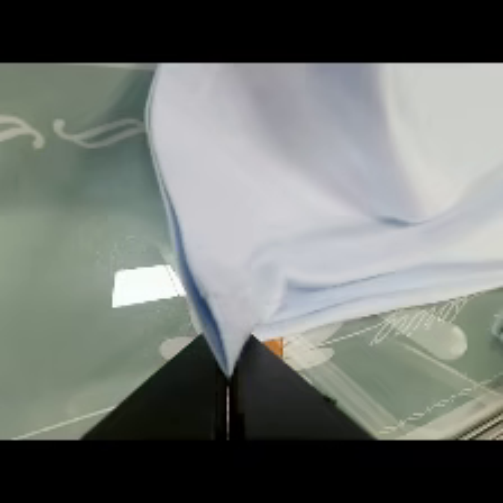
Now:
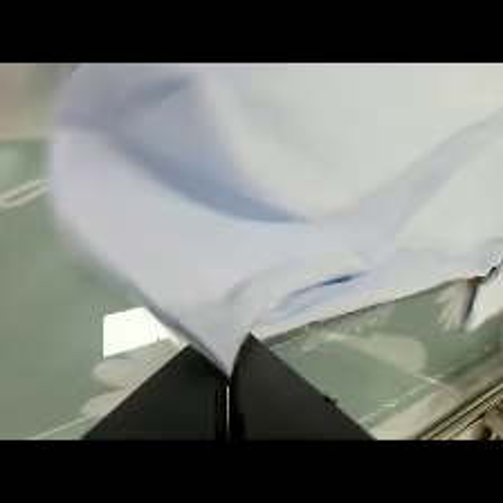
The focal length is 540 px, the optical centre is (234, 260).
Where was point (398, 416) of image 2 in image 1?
[438, 418]
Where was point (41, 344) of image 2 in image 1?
[102, 312]
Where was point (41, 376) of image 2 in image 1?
[97, 347]
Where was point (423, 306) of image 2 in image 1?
[488, 307]
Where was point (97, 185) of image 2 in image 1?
[192, 133]
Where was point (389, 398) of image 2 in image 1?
[434, 399]
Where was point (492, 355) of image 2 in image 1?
out of view
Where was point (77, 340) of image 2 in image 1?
[141, 311]
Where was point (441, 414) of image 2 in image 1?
[478, 419]
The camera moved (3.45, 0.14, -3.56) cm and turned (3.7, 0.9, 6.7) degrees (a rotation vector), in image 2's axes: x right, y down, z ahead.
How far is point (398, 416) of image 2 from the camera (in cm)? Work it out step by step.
Same point in image 1: (438, 418)
Lens distortion: small
Corrected for the turn = (438, 418) rotated by (-3.7, -0.9, -6.7) degrees = (452, 430)
Parallax in x = 452 - 398 = 54 px
Pixels from centre = 452 - 234 = 218 px
Depth = (focal length * move right - pixels from centre * move ahead) / parallax = (540 * 3.45 - 218 * (-3.56)) / 54 = (1863 - (-776.08)) / 54 = 2639.08 / 54 = 48.9 cm
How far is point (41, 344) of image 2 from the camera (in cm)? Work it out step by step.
Same point in image 1: (102, 312)
Lens distortion: small
Corrected for the turn = (102, 312) rotated by (-3.7, -0.9, -6.7) degrees = (101, 363)
Parallax in x = 101 - 41 = 60 px
Pixels from centre = 101 - 234 = -133 px
Depth = (focal length * move right - pixels from centre * move ahead) / parallax = (540 * 3.45 - (-133) * (-3.56)) / 60 = (1863 - 473.48) / 60 = 1389.52 / 60 = 23.2 cm
